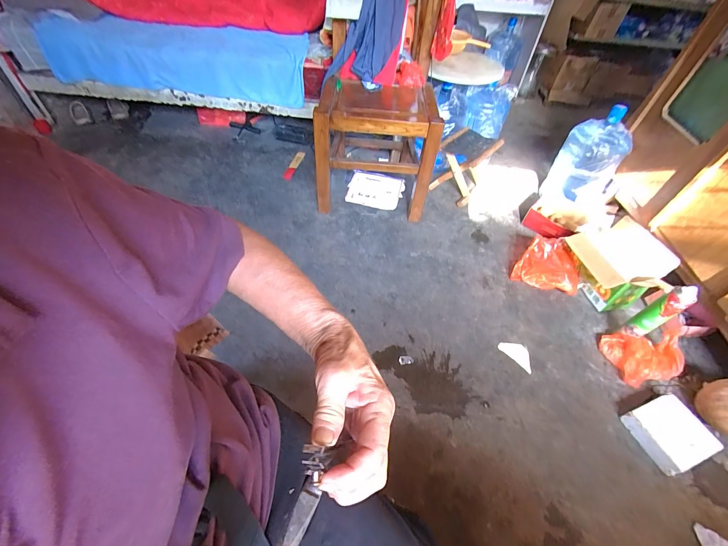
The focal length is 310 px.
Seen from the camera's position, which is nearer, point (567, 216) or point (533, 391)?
point (533, 391)

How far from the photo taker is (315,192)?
1519mm

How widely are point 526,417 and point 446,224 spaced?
87.9cm

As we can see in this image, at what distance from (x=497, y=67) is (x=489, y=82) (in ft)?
0.212

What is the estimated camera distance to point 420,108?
4.397 feet

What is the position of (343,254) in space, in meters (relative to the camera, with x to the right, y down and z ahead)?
(-0.091, -0.079, 1.373)

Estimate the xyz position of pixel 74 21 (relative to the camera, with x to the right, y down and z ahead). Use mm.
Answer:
(-1165, -1010, 1260)

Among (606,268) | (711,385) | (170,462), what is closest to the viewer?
(170,462)

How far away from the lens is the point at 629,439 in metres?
0.925

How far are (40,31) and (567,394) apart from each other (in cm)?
238.8

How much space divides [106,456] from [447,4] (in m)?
1.554

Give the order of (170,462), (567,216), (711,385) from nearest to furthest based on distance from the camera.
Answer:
(170,462)
(711,385)
(567,216)

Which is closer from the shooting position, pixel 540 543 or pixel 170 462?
pixel 170 462

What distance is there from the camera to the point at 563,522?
0.781 m

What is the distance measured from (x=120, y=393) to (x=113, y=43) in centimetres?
172.5

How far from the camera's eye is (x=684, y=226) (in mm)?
1144

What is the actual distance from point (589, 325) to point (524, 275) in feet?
0.925

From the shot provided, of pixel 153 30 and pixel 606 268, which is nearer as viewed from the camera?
pixel 606 268

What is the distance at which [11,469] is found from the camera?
0.448 feet

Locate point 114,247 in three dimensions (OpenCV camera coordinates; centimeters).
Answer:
(-15.4, -1.6, 19.3)

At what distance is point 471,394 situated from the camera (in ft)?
3.299

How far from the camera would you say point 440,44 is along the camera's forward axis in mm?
1252

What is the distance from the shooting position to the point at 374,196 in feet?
5.197
